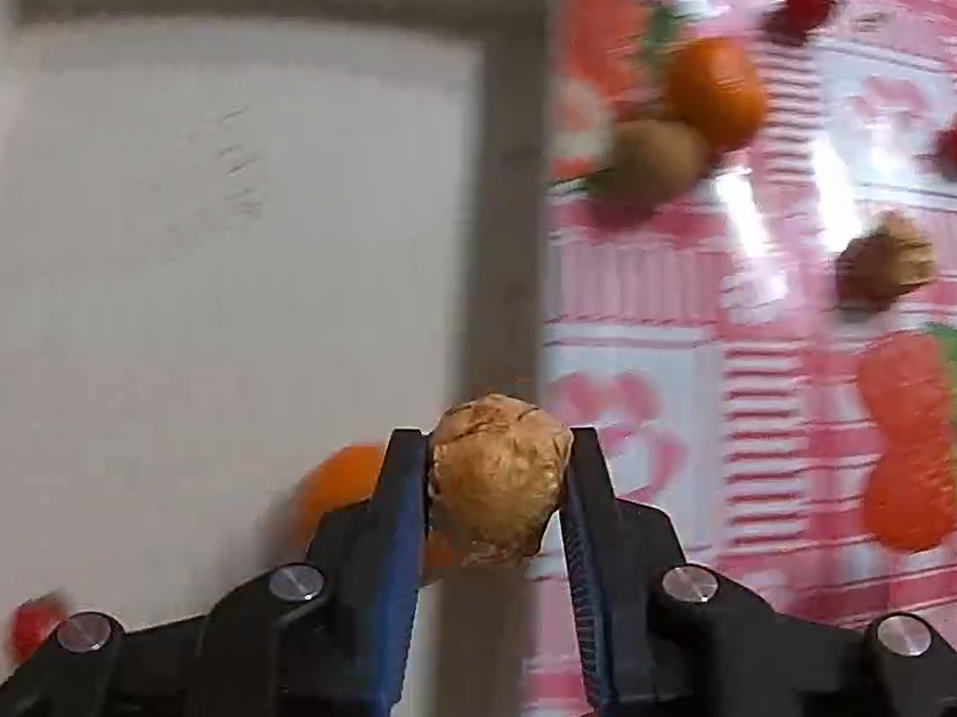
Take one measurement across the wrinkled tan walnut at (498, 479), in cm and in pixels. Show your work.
Physical size ≈ 3.0 cm
Opposite edges: (494, 563), (504, 395)
Size in the image = √((504 − 494)² + (563 − 395)²) = 168 px
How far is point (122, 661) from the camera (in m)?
0.062
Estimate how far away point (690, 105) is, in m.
0.210
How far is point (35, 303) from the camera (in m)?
0.192
